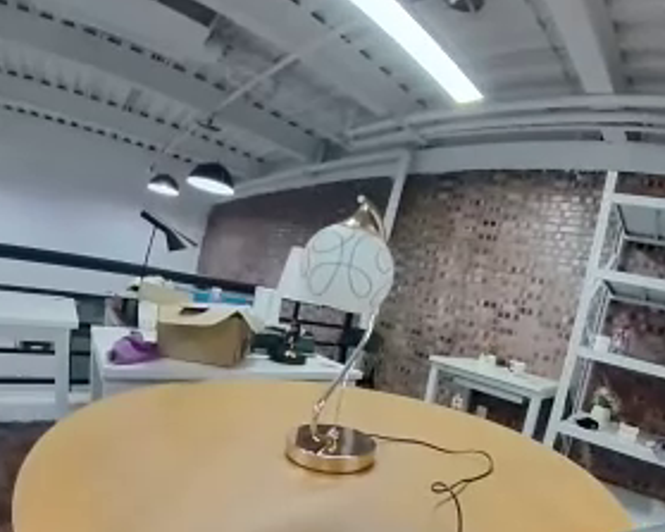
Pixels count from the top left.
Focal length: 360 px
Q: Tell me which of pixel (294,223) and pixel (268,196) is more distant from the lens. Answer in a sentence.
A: Of the pair pixel (294,223) and pixel (268,196), the one farther out is pixel (268,196).
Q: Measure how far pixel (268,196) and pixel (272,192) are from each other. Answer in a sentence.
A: The distance separating pixel (268,196) and pixel (272,192) is roughly 12 cm.
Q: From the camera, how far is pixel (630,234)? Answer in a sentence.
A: The photo places pixel (630,234) at a depth of 182 cm.
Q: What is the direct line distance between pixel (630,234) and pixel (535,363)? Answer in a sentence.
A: distance from pixel (630,234) to pixel (535,363) is roughly 114 cm
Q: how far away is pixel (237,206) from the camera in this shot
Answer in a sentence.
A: The range from the camera to pixel (237,206) is 687 cm.
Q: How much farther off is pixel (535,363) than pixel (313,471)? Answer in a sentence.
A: How much farther pixel (535,363) is than pixel (313,471) from the camera: 170 cm.
